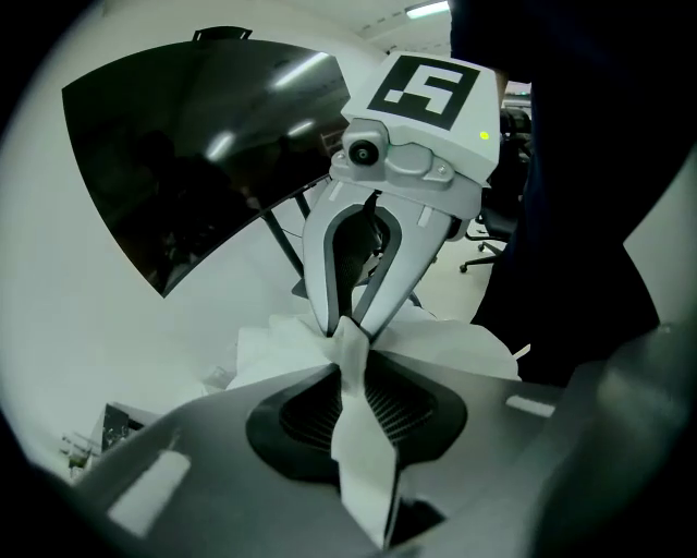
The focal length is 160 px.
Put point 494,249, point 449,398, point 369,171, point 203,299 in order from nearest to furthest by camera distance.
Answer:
point 449,398 → point 369,171 → point 203,299 → point 494,249

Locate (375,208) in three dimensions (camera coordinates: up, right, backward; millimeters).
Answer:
(49, 19, -118)

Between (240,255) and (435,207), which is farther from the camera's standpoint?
(240,255)

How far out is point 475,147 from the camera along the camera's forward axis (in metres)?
0.070

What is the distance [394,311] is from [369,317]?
0.059 ft

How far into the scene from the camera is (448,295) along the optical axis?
118.1 centimetres

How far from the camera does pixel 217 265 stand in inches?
28.76

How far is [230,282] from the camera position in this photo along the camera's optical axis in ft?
2.622

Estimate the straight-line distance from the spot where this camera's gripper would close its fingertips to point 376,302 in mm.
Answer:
35

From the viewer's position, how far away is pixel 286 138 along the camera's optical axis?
49.9 cm

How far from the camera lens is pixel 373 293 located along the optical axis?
0.113m

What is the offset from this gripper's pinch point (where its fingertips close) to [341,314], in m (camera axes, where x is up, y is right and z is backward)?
(0.024, -0.014, -0.007)

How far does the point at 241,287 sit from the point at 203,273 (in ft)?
0.754

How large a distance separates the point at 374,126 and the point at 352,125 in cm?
1.7

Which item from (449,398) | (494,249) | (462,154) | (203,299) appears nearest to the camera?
(449,398)

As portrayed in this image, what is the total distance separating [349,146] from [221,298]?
1.001m

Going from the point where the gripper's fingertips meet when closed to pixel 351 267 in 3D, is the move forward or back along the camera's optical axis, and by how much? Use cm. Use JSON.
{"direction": "forward", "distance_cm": 2.4}

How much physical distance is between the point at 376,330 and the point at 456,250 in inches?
70.00

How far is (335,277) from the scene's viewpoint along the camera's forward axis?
11.9 centimetres

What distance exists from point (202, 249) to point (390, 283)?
1.675ft

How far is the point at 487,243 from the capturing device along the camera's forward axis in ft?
4.412

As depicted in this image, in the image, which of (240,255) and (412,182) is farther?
(240,255)

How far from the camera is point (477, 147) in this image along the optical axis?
0.229ft

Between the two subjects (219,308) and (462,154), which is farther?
(219,308)

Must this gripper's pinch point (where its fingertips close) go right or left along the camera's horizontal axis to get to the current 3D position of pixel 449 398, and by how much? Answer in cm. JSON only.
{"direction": "right", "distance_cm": 2.3}

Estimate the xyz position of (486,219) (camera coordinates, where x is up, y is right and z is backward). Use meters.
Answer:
(0.362, 0.902, -0.878)

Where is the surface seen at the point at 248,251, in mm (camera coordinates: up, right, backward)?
(133, -589, -861)
